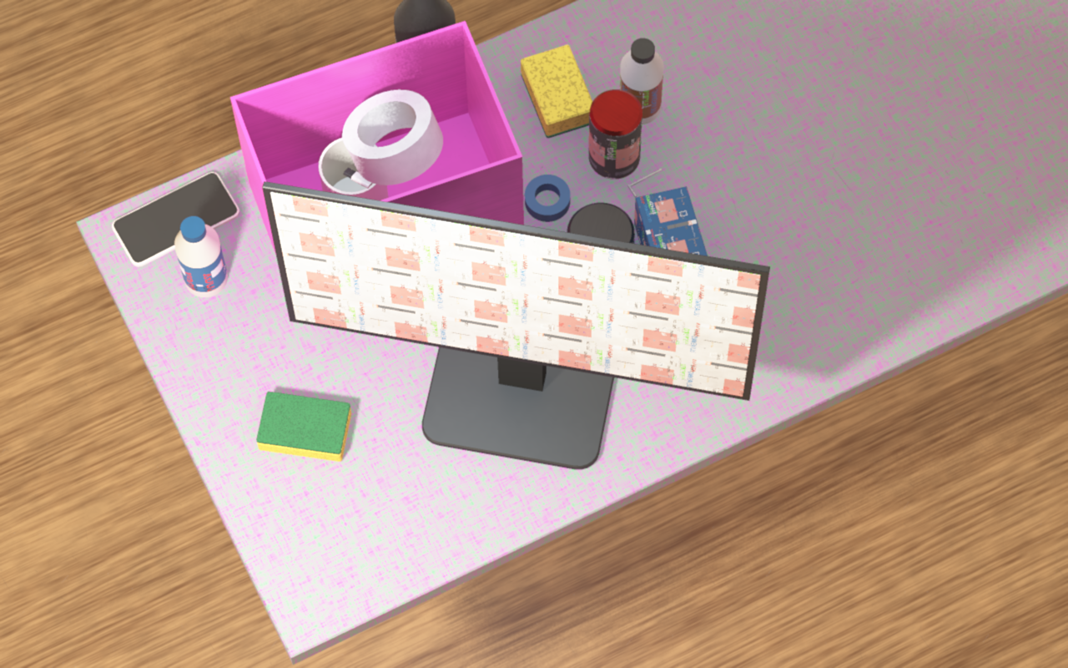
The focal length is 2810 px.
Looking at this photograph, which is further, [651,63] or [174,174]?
[174,174]

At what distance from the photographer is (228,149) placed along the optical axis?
4511 mm

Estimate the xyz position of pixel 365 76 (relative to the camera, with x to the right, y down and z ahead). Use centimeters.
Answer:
(-20.6, -31.5, 343.8)

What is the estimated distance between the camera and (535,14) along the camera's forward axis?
4612 millimetres

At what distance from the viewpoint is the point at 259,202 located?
11.454 feet

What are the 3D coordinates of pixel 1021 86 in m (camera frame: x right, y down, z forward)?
(0.629, -0.319, 3.624)

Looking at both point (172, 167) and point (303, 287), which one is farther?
point (172, 167)

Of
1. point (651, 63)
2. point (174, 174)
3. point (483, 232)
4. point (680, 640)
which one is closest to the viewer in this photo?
point (483, 232)

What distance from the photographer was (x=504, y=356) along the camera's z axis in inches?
131.52

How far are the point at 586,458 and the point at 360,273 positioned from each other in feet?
1.29

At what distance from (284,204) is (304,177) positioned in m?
0.49

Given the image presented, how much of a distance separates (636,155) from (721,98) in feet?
0.52

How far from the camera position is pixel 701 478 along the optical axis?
426.5cm

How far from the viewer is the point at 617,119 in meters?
3.47

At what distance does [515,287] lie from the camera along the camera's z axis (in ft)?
10.38

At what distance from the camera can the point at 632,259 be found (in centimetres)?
304.1

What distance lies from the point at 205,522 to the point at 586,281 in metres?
1.30

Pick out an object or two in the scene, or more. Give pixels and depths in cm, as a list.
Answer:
- USB stick (356, 178): 345.0 cm
